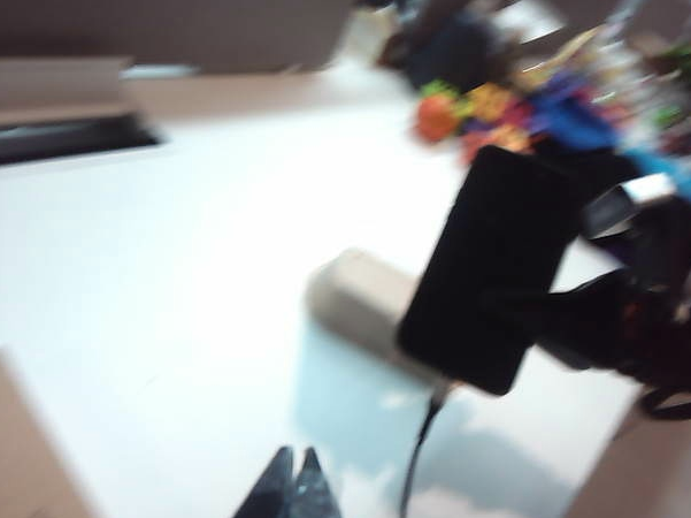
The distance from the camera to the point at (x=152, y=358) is 417 mm.
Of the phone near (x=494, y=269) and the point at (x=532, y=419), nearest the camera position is the phone near (x=494, y=269).
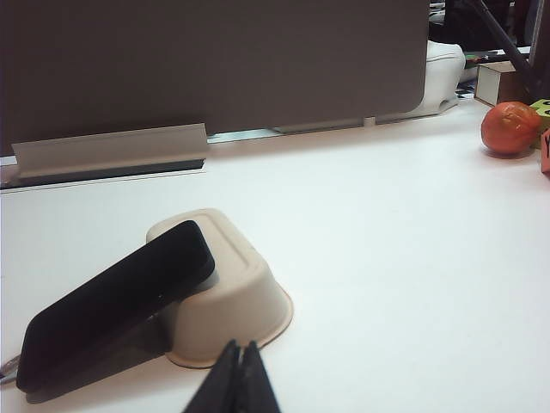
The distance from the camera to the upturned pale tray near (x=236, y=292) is 301 mm.
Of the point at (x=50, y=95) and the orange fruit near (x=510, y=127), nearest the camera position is the orange fruit near (x=510, y=127).
